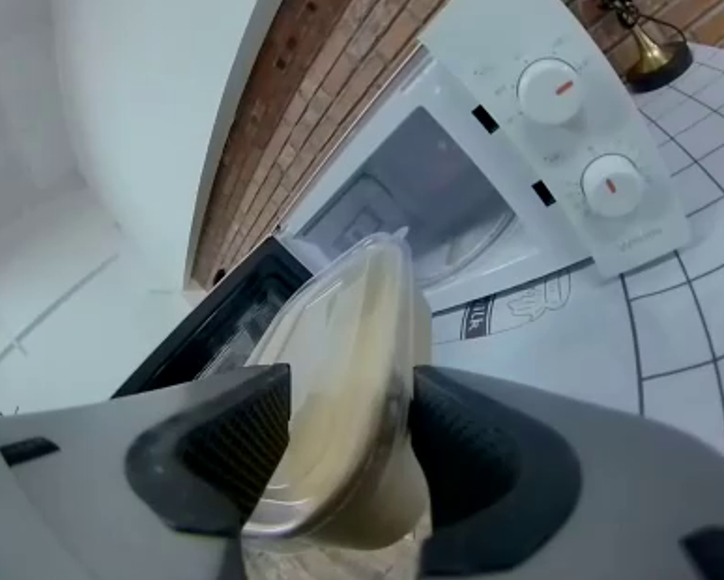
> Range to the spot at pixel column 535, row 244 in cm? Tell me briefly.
Looks like 25.5 centimeters.
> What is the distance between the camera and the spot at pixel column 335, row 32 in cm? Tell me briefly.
Maybe 51.3 centimeters.
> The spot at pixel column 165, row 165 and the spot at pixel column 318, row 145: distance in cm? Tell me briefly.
approx 80.6 centimeters
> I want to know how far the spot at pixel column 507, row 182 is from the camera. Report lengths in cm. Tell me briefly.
Maybe 21.5 centimeters.
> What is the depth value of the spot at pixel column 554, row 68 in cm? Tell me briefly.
Roughly 10.8 centimeters from the viewpoint.
